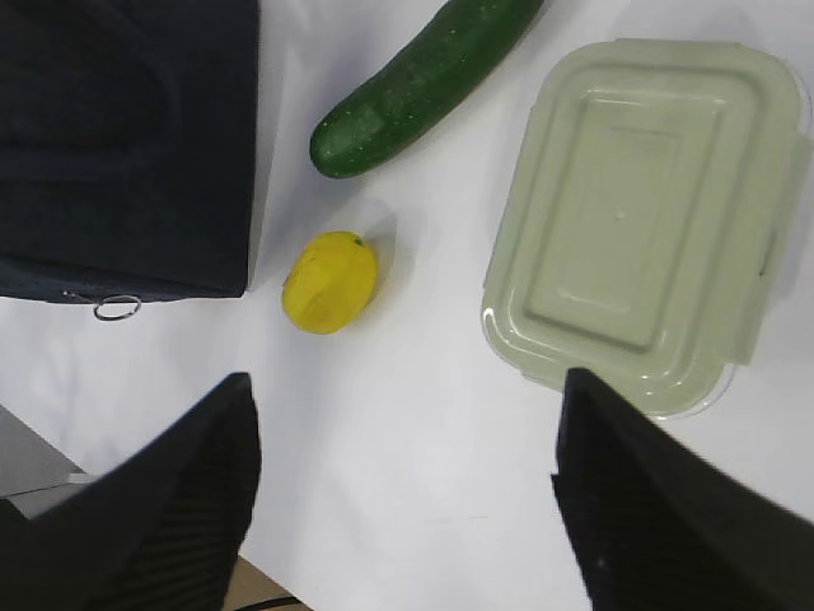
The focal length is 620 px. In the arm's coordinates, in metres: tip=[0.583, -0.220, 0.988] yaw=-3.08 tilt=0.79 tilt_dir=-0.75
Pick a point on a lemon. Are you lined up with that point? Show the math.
Lemon: pixel (328, 287)
Going straight down, the gripper lands at: (616, 380)
Error right in the picture ≈ -0.165 m
Error up in the picture ≈ 0.049 m
Picture right, in the arm's axes = (cos(yaw), sin(yaw)) = (cos(-3.08), sin(-3.08)) = (-0.998, -0.062)
Picture up, in the arm's axes = (-sin(yaw), cos(yaw)) = (0.062, -0.998)
Move = error right × picture right + error up × picture up = -0.165 × (-0.998, -0.062) + 0.049 × (0.062, -0.998) = (0.168, -0.039) m
Target = tip + move = (0.583, -0.220) + (0.168, -0.039) = (0.751, -0.259) m
Length of the move = √(0.168² + (-0.039)²) = 0.172 m
Lined up (within 0.02 m)? 0.172 ≥ 0.02, so no
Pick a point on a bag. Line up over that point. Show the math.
Bag: pixel (129, 96)
Going straight down, the gripper lands at: (616, 380)
Error right in the picture ≈ -0.246 m
Error up in the picture ≈ 0.155 m
Picture right, in the arm's axes = (cos(yaw), sin(yaw)) = (cos(-3.08), sin(-3.08)) = (-0.998, -0.062)
Picture up, in the arm's axes = (-sin(yaw), cos(yaw)) = (0.062, -0.998)
Move = error right × picture right + error up × picture up = -0.246 × (-0.998, -0.062) + 0.155 × (0.062, -0.998) = (0.255, -0.139) m
Target = tip + move = (0.583, -0.220) + (0.255, -0.139) = (0.838, -0.359) m
Length of the move = √(0.255² + (-0.139)²) = 0.290 m
Lined up before moving (within 0.02 m)? 0.290 ≥ 0.02, so no
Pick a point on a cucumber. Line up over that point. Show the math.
Cucumber: pixel (471, 35)
Going straight down, the gripper lands at: (616, 380)
Error right in the picture ≈ -0.071 m
Error up in the picture ≈ 0.173 m
Picture right, in the arm's axes = (cos(yaw), sin(yaw)) = (cos(-3.08), sin(-3.08)) = (-0.998, -0.062)
Picture up, in the arm's axes = (-sin(yaw), cos(yaw)) = (0.062, -0.998)
Move = error right × picture right + error up × picture up = -0.071 × (-0.998, -0.062) + 0.173 × (0.062, -0.998) = (0.082, -0.168) m
Target = tip + move = (0.583, -0.220) + (0.082, -0.168) = (0.665, -0.388) m
Length of the move = √(0.082² + (-0.168)²) = 0.187 m
Lined up before moving (within 0.02 m)? 0.187 ≥ 0.02, so no
